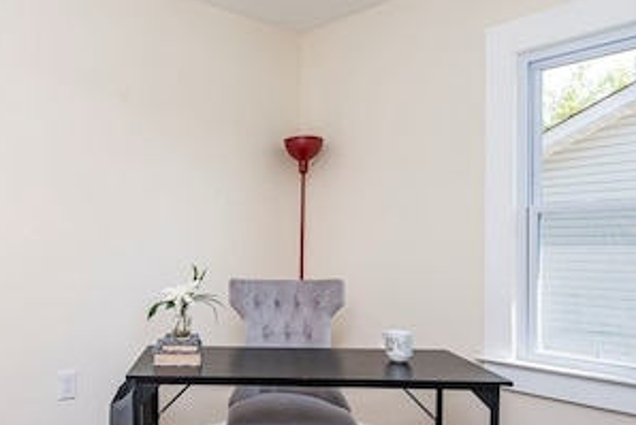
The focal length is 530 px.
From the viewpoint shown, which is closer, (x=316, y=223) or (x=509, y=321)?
(x=509, y=321)

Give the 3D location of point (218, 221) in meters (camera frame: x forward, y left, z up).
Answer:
(2.91, 0.57, -0.05)

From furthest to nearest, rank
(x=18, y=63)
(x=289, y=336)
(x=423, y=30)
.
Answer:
(x=423, y=30)
(x=289, y=336)
(x=18, y=63)

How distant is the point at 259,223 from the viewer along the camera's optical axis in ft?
10.3

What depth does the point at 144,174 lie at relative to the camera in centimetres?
255

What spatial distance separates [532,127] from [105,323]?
2141mm

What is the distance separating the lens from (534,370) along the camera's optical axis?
2478 millimetres

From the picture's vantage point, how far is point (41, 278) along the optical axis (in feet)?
6.94

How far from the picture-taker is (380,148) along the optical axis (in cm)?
306

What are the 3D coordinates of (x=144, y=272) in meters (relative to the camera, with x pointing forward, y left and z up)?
(2.52, 0.88, -0.30)

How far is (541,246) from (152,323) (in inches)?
72.0

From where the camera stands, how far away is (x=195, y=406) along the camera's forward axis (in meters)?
2.70

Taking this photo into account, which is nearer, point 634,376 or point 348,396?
point 634,376

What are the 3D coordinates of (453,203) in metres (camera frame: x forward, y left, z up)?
(2.79, -0.60, 0.03)

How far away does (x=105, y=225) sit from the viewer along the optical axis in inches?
93.3

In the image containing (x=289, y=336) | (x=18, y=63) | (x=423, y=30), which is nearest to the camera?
(x=18, y=63)

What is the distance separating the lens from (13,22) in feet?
6.85

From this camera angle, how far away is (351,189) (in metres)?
3.16

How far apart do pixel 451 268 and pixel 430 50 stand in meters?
1.09

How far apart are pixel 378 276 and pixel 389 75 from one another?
1.08 metres

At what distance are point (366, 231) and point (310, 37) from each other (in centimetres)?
128

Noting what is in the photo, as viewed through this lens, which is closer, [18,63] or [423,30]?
[18,63]

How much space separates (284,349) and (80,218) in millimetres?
1096
